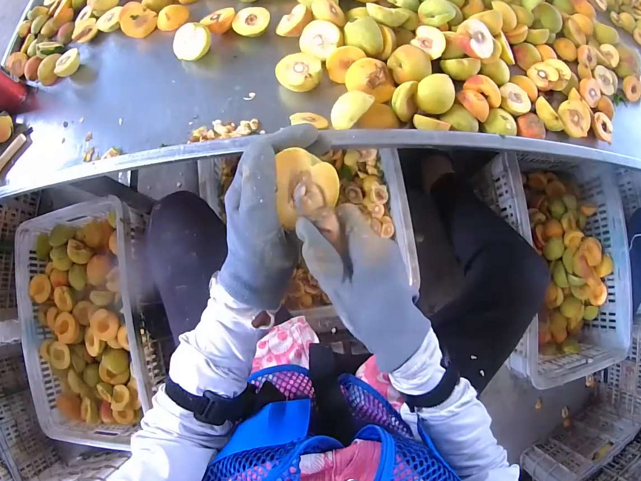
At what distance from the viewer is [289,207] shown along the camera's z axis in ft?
0.915

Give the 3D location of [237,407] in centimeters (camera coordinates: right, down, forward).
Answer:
(-8.3, 16.9, 31.2)

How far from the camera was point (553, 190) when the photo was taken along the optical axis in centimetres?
75.2

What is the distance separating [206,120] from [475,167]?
0.644m

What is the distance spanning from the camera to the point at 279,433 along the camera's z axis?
0.263 m

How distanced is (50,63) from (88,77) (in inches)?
5.09

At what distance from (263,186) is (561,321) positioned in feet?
2.559

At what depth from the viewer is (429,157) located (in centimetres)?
76.4

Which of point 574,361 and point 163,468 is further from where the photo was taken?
point 574,361

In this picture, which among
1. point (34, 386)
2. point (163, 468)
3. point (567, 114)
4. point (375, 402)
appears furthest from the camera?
point (34, 386)

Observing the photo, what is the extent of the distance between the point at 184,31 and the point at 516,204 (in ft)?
2.247

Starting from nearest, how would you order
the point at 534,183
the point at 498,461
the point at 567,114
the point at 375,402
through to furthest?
1. the point at 498,461
2. the point at 375,402
3. the point at 567,114
4. the point at 534,183

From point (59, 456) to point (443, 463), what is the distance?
127.1 cm

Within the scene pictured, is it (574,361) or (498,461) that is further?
(574,361)

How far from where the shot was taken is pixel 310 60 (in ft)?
1.465

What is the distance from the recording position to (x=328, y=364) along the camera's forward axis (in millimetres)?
399

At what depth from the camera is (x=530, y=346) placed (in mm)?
566

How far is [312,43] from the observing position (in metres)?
0.458

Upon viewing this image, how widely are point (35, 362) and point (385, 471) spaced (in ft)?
2.676

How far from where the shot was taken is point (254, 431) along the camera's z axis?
0.273 meters

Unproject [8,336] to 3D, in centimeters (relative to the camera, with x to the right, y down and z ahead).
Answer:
(-114.2, 33.0, 82.8)

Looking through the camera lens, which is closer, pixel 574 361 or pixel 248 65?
pixel 248 65

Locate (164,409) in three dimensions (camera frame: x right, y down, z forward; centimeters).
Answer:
(-15.0, 16.2, 27.7)
